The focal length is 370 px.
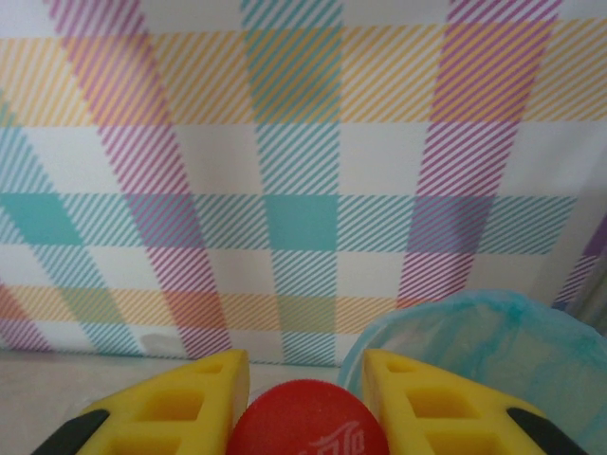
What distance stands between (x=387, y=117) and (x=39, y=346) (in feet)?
2.42

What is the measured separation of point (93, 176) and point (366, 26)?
345 millimetres

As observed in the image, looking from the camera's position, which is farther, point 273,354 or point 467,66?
point 273,354

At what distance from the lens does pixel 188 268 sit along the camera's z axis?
528mm

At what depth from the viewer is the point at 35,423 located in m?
0.58

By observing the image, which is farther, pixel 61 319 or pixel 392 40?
pixel 61 319

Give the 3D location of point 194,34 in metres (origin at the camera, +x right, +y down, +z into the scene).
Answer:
(-0.094, -0.175, 0.333)

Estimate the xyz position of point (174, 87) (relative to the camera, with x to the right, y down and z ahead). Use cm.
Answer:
(-12.2, -13.9, 36.5)

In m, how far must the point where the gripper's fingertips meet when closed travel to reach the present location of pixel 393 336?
0.25

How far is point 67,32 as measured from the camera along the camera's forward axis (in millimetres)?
341

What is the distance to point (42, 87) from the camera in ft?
1.23

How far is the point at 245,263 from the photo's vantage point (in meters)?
0.51

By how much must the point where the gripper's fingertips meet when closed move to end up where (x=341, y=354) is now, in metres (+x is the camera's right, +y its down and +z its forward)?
(0.071, 0.176, 0.535)

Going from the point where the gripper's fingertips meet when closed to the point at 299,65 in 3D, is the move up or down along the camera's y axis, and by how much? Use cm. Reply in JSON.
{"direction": "up", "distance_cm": 18.6}

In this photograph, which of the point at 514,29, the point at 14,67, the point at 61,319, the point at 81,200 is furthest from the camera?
the point at 61,319

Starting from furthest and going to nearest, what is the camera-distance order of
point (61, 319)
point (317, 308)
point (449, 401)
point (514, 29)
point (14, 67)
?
point (61, 319) > point (317, 308) > point (14, 67) > point (514, 29) > point (449, 401)

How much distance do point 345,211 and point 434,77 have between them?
17.3 centimetres

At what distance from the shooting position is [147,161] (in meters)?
0.42

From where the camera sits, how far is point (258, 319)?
588 mm

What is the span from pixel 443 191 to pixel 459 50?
149 mm

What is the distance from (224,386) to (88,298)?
613 millimetres

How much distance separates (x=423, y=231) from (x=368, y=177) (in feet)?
0.34

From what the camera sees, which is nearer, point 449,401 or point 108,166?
point 449,401

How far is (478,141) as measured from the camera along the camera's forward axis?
1.232 feet

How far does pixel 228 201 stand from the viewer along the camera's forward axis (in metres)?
0.45

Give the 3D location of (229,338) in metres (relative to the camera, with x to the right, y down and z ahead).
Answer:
(-0.116, 0.185, 0.626)

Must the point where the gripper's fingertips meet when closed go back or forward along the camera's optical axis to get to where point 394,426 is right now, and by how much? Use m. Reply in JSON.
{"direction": "back", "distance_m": 0.033}
